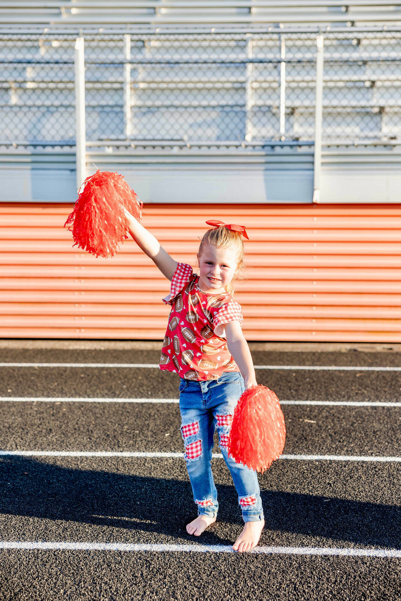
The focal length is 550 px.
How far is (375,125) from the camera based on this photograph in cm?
838

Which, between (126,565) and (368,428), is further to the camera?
(368,428)

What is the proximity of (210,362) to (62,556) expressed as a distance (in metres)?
1.08

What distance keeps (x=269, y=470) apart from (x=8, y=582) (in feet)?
5.41

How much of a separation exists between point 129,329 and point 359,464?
3.97m

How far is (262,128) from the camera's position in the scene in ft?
28.0

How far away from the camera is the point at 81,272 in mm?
6785

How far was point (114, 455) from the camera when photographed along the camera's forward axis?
3545 millimetres

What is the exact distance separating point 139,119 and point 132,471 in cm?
655

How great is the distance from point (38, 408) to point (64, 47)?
5.61 meters

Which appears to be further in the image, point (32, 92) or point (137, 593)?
point (32, 92)

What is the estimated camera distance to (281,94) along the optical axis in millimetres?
6875

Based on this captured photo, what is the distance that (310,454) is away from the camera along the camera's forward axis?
3.56 metres

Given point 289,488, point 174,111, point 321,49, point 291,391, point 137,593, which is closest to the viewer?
point 137,593

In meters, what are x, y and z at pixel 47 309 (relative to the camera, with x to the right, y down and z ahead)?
(-1.90, 0.12, 6.84)

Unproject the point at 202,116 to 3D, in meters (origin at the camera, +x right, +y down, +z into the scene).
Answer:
(0.03, -2.81, 8.38)

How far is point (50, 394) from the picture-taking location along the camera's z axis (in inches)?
191

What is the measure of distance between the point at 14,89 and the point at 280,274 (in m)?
5.02

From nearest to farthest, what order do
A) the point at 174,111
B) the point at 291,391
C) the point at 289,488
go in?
the point at 289,488
the point at 291,391
the point at 174,111

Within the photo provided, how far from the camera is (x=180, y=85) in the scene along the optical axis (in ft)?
28.1

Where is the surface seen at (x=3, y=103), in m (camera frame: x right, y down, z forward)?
(-2.97, -2.99, 8.30)

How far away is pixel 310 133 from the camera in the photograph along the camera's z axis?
21.9 ft

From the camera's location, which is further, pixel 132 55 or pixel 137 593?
pixel 132 55
